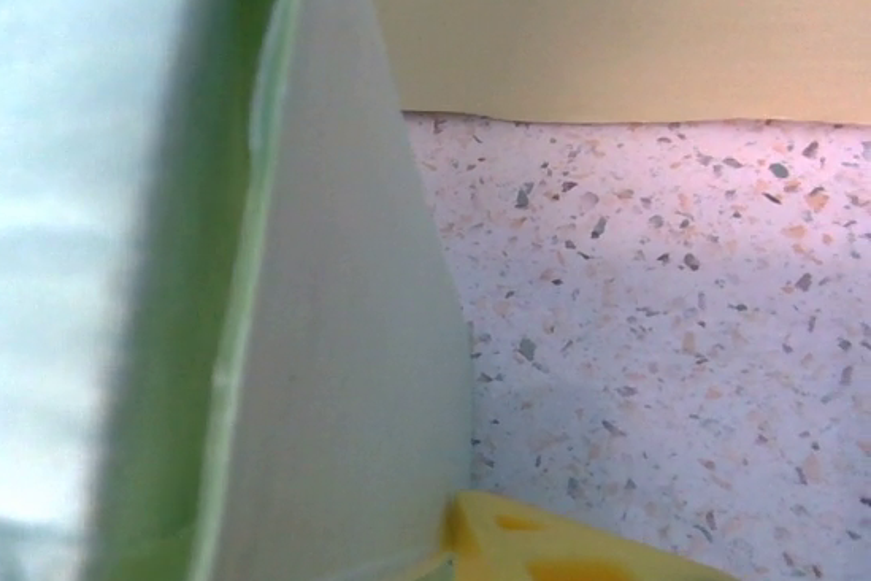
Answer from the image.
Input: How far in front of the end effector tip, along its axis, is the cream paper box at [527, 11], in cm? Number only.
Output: 6.3
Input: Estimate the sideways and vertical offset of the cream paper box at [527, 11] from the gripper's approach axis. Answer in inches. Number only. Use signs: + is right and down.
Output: +1.2, -2.7
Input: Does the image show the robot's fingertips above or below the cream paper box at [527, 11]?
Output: below
